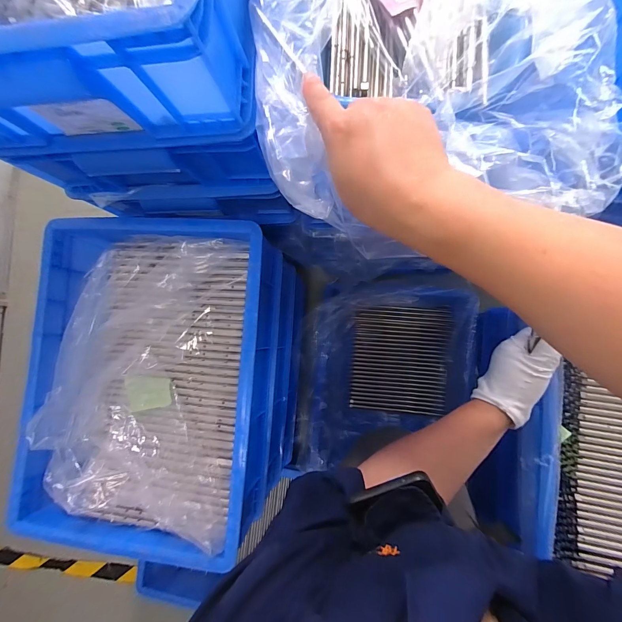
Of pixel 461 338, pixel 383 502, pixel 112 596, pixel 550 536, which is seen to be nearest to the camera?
pixel 383 502

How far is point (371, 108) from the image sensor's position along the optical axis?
19.7 centimetres

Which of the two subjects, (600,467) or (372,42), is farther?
(600,467)

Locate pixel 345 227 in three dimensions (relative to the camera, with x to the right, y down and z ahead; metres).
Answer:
(0.027, -0.067, 0.252)

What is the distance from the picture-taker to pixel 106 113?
0.894 ft

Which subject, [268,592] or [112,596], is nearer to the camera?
[268,592]

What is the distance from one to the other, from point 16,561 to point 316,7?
133.1 centimetres

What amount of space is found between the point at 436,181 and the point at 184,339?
339 mm

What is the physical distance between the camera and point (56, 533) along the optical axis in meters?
0.394

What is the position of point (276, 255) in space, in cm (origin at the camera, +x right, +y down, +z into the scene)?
(-5.1, -8.1, 46.2)

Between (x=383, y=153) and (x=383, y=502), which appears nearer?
(x=383, y=153)

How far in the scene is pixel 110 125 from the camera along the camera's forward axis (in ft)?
0.946

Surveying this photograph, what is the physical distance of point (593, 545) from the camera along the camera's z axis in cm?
40.7

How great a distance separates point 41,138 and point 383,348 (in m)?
0.667

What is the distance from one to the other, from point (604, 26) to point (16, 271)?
1.333 meters

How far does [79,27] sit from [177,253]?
222 mm

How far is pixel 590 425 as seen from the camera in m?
0.427

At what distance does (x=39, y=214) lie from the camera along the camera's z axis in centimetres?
102.5

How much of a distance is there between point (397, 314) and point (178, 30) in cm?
63.5

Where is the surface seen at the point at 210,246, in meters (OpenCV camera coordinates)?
(-0.123, -0.080, 0.386)

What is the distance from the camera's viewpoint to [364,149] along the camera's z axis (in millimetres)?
197

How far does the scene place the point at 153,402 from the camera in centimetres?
39.9

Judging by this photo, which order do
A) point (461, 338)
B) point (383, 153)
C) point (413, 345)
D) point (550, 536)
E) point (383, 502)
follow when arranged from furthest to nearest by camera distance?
point (413, 345) > point (461, 338) > point (550, 536) > point (383, 502) > point (383, 153)
